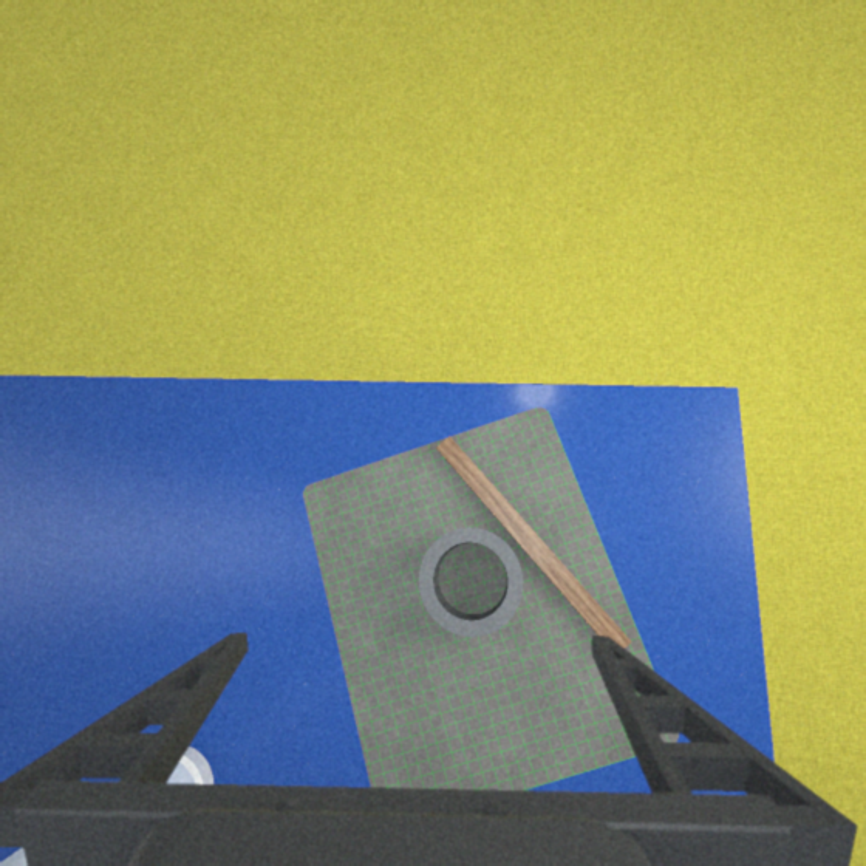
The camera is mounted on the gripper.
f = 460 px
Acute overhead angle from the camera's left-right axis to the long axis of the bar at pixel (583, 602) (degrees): 50°
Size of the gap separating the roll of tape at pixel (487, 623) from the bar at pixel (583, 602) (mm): 11 millimetres
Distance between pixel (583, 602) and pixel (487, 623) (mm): 107 millimetres
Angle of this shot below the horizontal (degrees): 74°
